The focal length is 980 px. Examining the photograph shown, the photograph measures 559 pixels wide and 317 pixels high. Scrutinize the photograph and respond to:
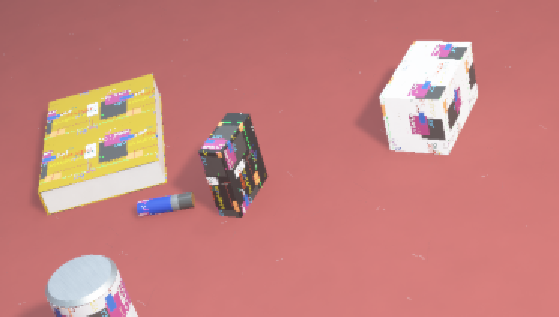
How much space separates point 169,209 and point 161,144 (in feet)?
0.45

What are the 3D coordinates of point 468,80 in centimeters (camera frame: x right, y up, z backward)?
(21.3, 8.9, -112.2)

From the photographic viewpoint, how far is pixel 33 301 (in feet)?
3.40

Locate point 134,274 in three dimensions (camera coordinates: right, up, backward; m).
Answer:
(-0.154, -0.122, -1.035)

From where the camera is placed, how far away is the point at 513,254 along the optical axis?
0.93m

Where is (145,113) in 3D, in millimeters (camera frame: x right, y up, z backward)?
(-171, 57, -1238)

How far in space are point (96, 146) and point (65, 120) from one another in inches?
3.78

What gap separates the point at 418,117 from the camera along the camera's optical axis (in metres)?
1.07

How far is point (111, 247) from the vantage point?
3.553 ft

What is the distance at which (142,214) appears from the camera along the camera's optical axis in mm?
1106

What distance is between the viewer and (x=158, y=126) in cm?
123.4

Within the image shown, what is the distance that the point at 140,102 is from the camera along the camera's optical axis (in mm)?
1263

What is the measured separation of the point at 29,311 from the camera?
1.02m

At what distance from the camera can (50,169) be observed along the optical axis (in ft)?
3.87
